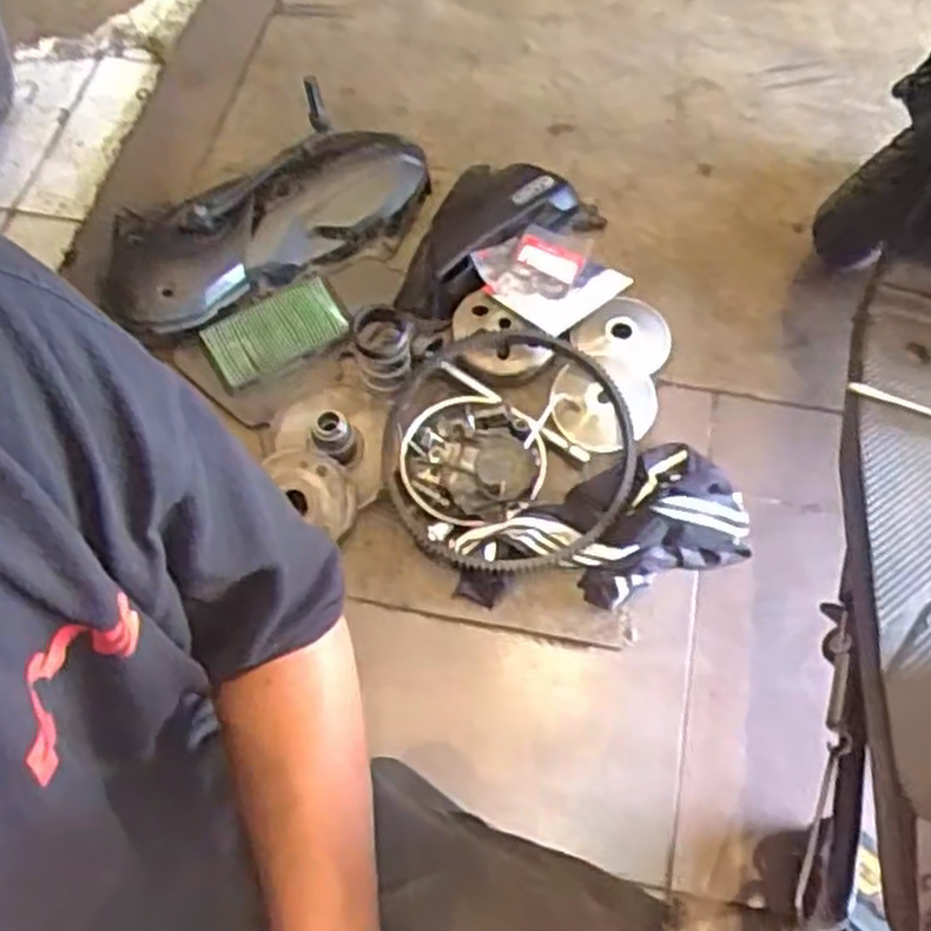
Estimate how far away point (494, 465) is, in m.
0.988
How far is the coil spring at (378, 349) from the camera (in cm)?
102.6
